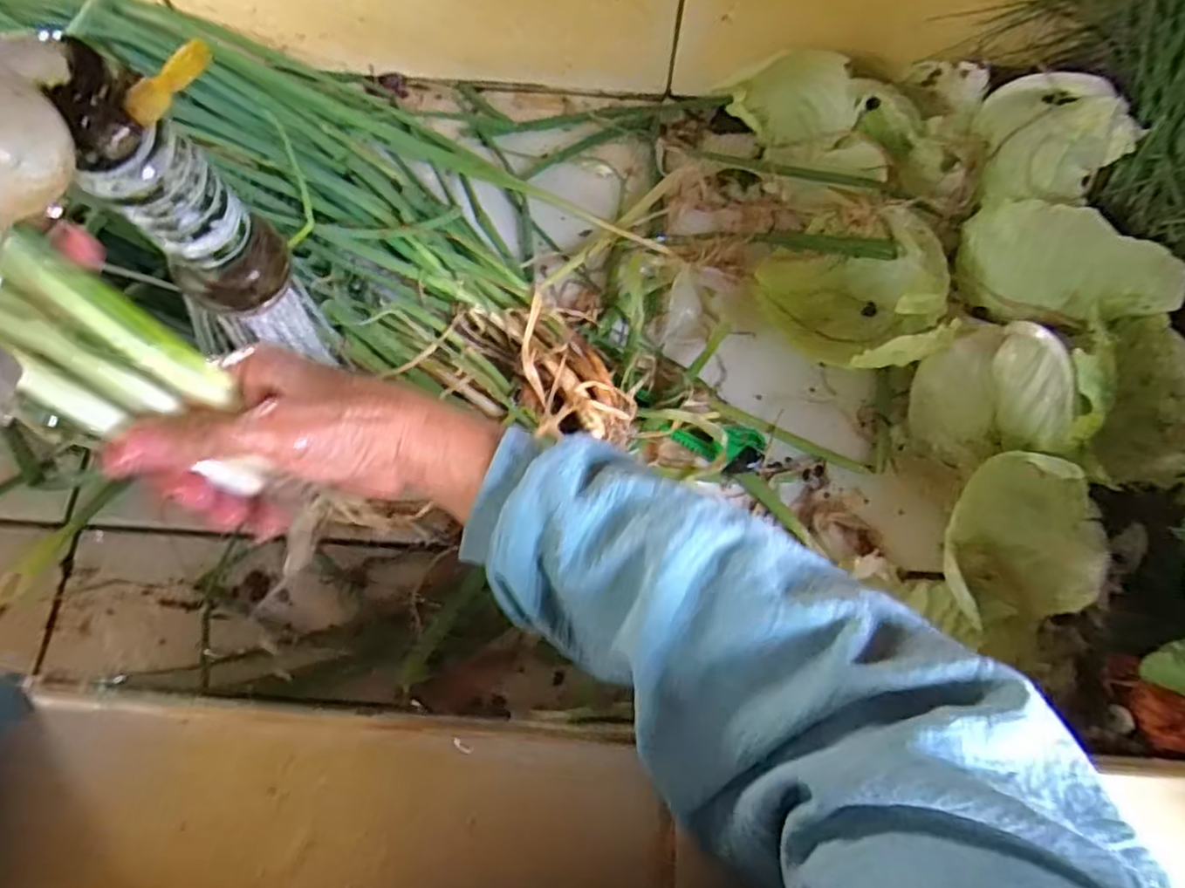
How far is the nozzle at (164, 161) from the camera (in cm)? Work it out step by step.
Edges: (47, 37), (272, 300)
True span ≈ 10.5 cm
Span in the image = √((272 - 47)² + (300 - 37)²) = 346 px
Focal length ≈ 680 px
Distance from the camera = focal length × true span / span in the image = 680 × 10.5 / 346 = 20.6 cm
